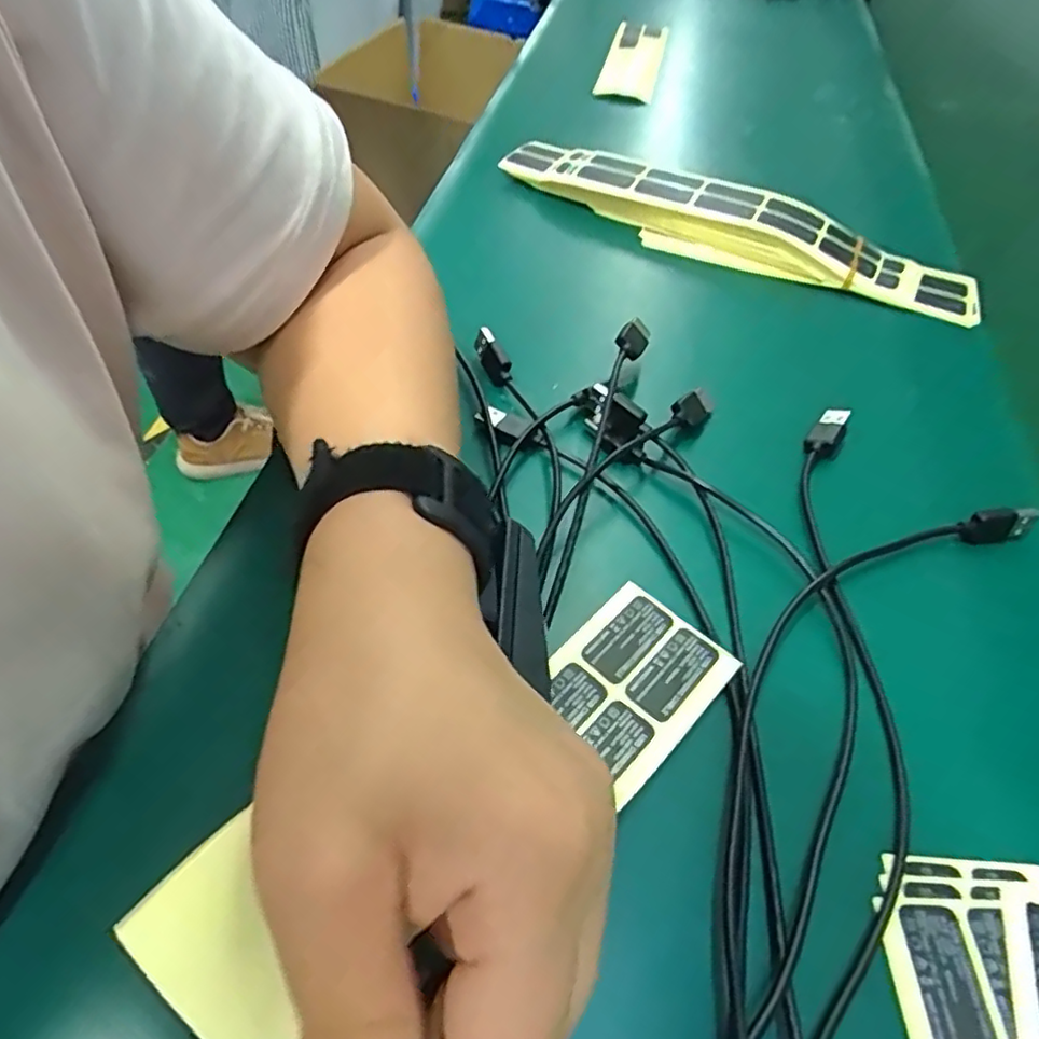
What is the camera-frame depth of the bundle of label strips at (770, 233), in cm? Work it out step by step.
Edge pixels: (498, 166), (978, 287)
Real size across the line of sight ≈ 31.1 cm
Size in the image = sqrt((978 - 498)^2 + (287 - 166)^2) = 495 px
Focal length ≈ 680 px
Distance = focal length * real size / size in the image = 680 * 31.1 / 495 = 42.7 cm
